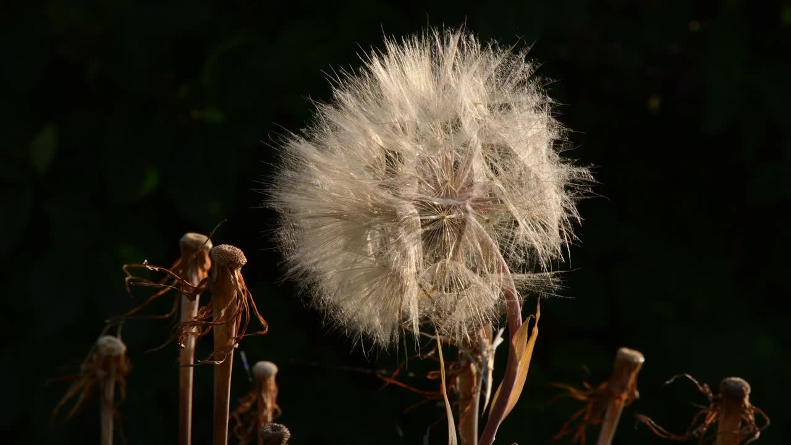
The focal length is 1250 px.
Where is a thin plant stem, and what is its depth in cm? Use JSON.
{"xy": [471, 385], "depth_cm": 32.3}
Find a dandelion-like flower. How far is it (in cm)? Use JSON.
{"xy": [425, 188], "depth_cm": 31.4}
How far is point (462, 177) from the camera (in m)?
0.316
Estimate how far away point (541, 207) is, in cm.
31.9
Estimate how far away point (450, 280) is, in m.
0.311
